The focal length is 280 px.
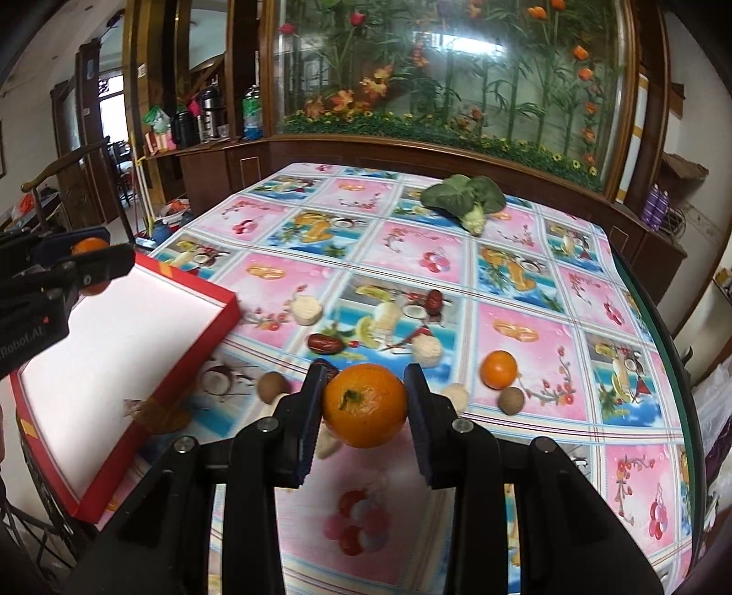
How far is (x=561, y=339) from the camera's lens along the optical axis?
25.6cm

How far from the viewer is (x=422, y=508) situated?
145 mm

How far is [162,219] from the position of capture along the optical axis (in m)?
1.403

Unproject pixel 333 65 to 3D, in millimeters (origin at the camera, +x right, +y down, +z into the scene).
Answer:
(-142, -1154, 1008)

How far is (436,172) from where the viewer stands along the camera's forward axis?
1169mm

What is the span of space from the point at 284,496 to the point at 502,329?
25.1 centimetres

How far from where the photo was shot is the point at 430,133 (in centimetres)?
113.4

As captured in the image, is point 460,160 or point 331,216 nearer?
point 331,216

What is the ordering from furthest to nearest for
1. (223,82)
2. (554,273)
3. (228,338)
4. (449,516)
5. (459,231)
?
(223,82) > (459,231) > (554,273) > (228,338) > (449,516)

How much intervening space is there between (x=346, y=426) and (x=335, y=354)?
5.69 inches

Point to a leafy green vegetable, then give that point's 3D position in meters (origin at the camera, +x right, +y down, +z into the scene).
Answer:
[464, 197], at (0.161, -0.166, 0.407)

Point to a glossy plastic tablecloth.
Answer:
[411,256]

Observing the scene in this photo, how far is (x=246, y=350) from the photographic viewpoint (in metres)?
0.238

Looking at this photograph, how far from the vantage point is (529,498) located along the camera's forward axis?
51 mm

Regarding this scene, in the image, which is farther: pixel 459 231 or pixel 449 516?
pixel 459 231

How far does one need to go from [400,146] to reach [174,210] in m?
1.498

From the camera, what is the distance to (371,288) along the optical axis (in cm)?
30.8

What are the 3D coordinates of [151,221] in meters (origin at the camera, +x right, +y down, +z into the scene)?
(-1.598, -0.610, 1.623)

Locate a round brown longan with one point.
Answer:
[510,401]

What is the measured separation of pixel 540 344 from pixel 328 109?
1.396 metres

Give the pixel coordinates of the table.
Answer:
(654, 325)
